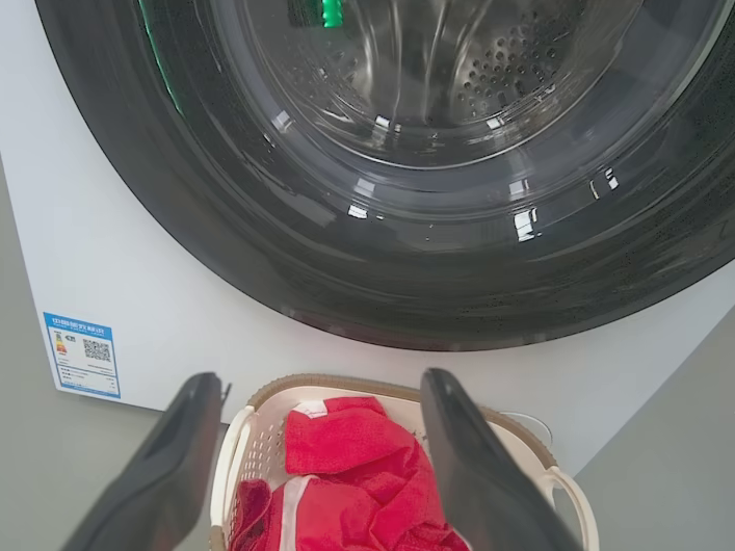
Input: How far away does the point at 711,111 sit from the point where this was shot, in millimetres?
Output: 305mm
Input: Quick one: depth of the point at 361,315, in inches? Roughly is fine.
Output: 15in
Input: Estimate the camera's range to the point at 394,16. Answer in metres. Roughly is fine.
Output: 0.34m
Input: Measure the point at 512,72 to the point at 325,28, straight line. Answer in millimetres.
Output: 129mm
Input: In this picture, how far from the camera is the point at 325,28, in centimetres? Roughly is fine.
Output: 34cm
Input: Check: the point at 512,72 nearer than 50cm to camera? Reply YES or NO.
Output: YES
